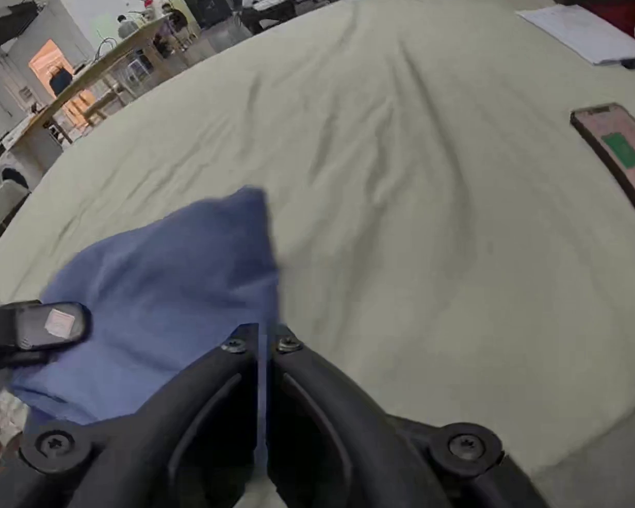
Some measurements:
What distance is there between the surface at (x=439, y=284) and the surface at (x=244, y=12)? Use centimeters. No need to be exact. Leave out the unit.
385
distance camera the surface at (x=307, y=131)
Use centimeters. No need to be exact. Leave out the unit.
30
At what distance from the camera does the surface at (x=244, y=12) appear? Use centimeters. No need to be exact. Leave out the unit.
258
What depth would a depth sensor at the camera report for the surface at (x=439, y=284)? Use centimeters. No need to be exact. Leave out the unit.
17
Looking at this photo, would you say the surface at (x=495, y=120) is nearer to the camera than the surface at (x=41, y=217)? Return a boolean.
true
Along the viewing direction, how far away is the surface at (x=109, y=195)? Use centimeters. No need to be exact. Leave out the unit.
39
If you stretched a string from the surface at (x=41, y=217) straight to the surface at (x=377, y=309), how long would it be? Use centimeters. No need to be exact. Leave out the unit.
83
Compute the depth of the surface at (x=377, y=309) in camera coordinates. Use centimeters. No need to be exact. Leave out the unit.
17
